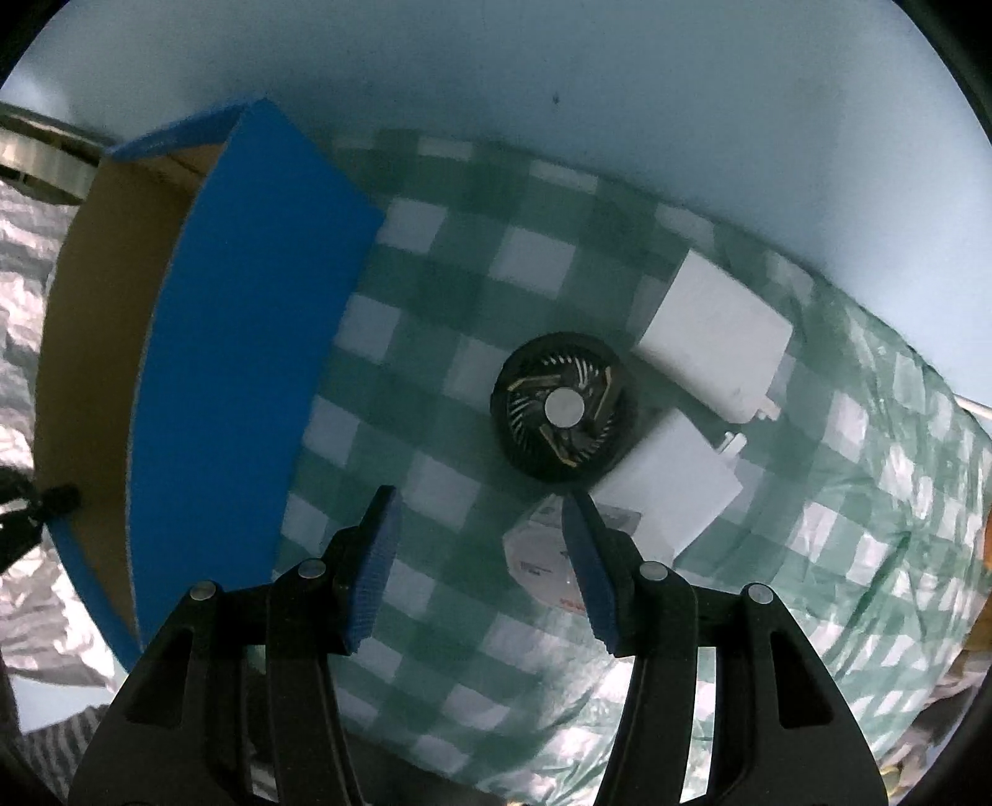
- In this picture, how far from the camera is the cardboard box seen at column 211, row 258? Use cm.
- The camera sees the cardboard box seen at column 211, row 258 at a depth of 10.0 cm.
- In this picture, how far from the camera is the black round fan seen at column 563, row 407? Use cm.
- The camera sees the black round fan seen at column 563, row 407 at a depth of 14.1 cm.
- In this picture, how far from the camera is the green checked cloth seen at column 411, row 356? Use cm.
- The camera sees the green checked cloth seen at column 411, row 356 at a depth of 18.4 cm.
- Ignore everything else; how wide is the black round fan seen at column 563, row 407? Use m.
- In reality, the black round fan seen at column 563, row 407 is 0.056 m wide.
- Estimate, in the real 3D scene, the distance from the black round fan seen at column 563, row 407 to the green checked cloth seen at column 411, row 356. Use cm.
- The straight-line distance between the black round fan seen at column 563, row 407 and the green checked cloth seen at column 411, row 356 is 8.2 cm.
